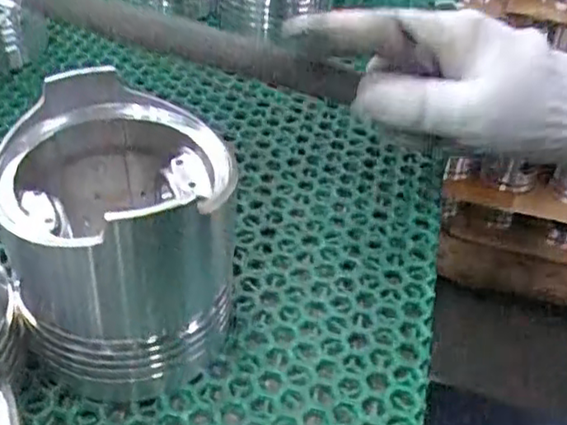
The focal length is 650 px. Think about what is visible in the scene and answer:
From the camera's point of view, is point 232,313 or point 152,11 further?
point 152,11

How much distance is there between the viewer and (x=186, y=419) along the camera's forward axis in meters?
0.247

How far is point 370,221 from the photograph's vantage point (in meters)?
0.337

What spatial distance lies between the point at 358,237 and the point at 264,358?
0.290 ft

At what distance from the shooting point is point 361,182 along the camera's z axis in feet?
1.175

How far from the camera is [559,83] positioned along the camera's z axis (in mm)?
296

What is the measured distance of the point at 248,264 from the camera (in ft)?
1.013

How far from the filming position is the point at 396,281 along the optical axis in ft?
1.017

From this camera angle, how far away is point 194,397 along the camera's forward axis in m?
0.256

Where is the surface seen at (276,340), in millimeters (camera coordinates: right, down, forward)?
(-3, 54, 277)

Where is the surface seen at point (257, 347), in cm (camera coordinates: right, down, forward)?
(-1.1, 5.6, 27.4)

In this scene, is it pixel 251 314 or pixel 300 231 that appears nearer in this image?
pixel 251 314

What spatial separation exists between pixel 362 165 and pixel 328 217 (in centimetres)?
4.7

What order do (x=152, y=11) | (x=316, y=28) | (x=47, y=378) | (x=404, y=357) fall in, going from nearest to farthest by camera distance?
(x=47, y=378) < (x=404, y=357) < (x=316, y=28) < (x=152, y=11)

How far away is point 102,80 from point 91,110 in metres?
0.013

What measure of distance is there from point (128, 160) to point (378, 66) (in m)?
0.126

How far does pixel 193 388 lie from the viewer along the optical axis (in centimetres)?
25.7

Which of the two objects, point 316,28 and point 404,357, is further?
point 316,28

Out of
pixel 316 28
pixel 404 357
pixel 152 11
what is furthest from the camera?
pixel 152 11

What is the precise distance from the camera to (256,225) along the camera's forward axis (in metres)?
0.329

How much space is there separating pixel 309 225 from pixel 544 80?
12.6 cm

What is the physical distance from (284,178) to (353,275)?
0.076m

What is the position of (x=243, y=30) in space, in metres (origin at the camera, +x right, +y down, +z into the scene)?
(-0.028, -0.128, 0.460)
